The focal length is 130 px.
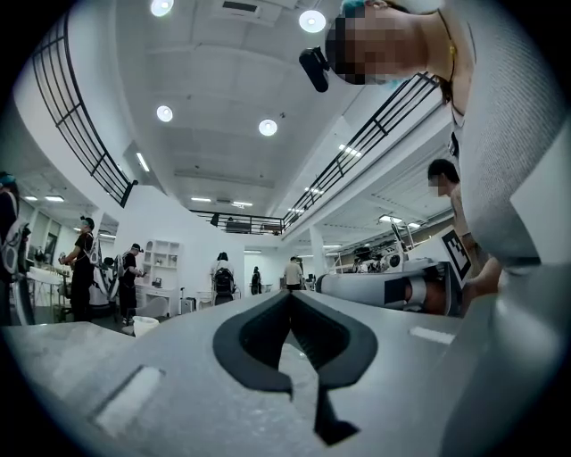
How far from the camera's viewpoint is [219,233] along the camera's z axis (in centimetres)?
353.6

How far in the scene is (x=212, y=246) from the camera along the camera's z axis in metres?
3.313

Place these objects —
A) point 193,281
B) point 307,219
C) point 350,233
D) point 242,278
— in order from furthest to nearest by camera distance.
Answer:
1. point 350,233
2. point 307,219
3. point 242,278
4. point 193,281

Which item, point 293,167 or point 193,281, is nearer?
point 193,281

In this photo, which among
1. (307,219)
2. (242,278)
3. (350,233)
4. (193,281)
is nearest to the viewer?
(193,281)

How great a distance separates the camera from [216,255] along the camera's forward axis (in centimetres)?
327.5

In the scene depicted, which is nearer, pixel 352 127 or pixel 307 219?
pixel 352 127

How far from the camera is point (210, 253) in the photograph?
3.210 m

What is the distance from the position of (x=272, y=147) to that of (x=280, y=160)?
0.747 m

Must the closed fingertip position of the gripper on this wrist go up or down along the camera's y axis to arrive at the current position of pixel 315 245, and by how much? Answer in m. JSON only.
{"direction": "down", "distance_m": 0.520}

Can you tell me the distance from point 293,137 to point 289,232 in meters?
3.658

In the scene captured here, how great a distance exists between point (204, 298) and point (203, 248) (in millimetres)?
1279

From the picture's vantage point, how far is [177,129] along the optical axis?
3.587m

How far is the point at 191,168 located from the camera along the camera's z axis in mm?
5508

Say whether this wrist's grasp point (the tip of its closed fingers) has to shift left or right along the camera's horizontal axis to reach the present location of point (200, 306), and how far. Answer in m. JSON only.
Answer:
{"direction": "left", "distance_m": 2.062}

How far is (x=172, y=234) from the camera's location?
2.896 metres

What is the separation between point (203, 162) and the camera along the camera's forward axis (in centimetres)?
538.8

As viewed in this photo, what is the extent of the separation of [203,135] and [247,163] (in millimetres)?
2244

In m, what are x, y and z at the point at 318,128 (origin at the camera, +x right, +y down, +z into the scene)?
(1.067, -3.343, 4.122)

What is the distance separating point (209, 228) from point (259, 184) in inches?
173.04

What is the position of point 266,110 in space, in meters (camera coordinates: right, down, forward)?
(-0.733, -3.745, 3.639)

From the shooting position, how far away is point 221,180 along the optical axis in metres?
6.512

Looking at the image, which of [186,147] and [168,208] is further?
[186,147]

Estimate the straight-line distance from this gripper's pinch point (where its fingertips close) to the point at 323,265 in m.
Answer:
3.432

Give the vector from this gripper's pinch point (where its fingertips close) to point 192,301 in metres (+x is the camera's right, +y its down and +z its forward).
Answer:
(-2.200, 1.714, 2.329)

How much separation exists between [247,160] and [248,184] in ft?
5.314

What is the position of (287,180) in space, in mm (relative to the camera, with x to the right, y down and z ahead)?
(-42, -2118, 6440)
